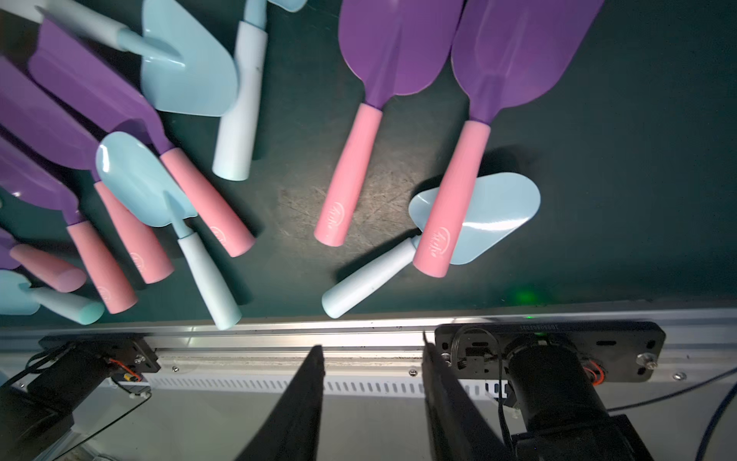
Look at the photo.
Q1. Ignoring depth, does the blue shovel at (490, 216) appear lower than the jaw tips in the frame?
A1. No.

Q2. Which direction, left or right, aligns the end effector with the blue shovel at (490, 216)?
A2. Right.

